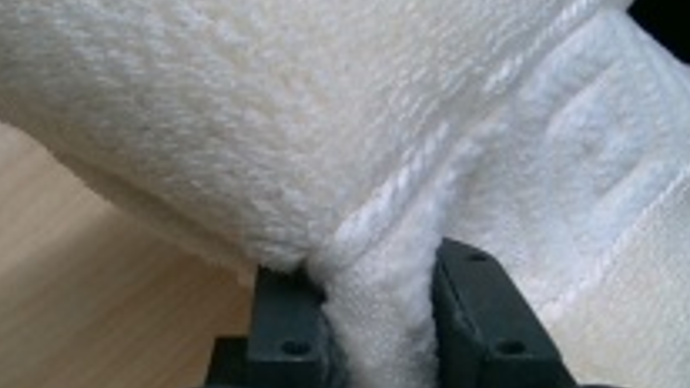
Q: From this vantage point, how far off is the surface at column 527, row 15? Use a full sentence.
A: In this image, the depth of the surface at column 527, row 15 is roughly 12.9 centimetres.
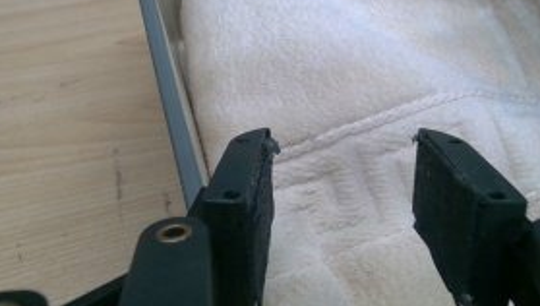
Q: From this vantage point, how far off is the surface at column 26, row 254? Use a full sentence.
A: In this image, the depth of the surface at column 26, row 254 is roughly 18.9 centimetres.
